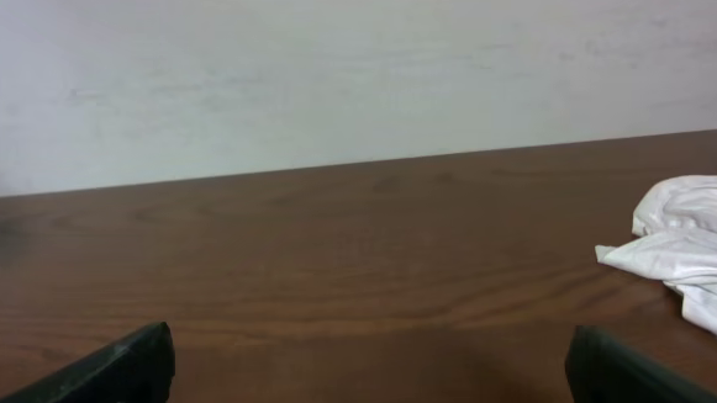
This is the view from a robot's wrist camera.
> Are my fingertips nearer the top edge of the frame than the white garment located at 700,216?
No.
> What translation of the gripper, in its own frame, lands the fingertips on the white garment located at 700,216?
Right by 30.8 centimetres, down by 8.8 centimetres, forward by 26.6 centimetres.
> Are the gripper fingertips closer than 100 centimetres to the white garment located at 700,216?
Yes.
